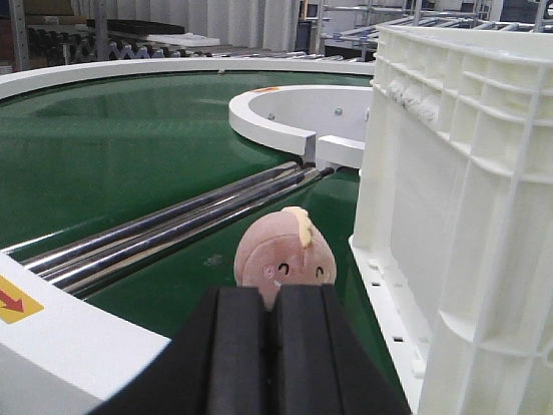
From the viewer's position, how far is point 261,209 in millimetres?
639

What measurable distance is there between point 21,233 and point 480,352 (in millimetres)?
466

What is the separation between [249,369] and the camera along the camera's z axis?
0.085 meters

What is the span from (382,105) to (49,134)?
0.643m

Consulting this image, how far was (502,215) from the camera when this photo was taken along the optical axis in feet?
0.753

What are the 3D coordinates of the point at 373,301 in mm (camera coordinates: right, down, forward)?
(82, 79, 425)

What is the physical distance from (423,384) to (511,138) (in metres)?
0.156

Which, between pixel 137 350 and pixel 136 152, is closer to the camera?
pixel 137 350

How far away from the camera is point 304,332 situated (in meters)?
0.095

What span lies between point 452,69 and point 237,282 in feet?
0.760

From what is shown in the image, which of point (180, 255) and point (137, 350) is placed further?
point (180, 255)

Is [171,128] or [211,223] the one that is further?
[171,128]

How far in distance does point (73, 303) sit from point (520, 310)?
11.05 inches

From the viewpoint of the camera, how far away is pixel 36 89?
3.929 ft

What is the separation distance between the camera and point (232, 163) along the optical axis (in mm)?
763

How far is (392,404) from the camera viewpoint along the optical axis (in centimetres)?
7.7

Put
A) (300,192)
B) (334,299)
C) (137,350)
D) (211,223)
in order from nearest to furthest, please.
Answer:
(334,299), (137,350), (211,223), (300,192)

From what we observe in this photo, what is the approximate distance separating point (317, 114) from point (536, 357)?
93.0cm

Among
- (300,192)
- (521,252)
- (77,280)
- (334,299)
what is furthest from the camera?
(300,192)

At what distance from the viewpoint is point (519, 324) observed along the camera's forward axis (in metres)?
0.249

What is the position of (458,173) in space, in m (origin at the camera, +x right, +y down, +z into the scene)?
(0.102, -0.019, 0.280)

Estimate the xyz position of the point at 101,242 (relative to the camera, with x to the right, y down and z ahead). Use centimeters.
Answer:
(-18.4, 3.6, 52.0)

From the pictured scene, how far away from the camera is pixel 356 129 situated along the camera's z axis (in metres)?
1.139
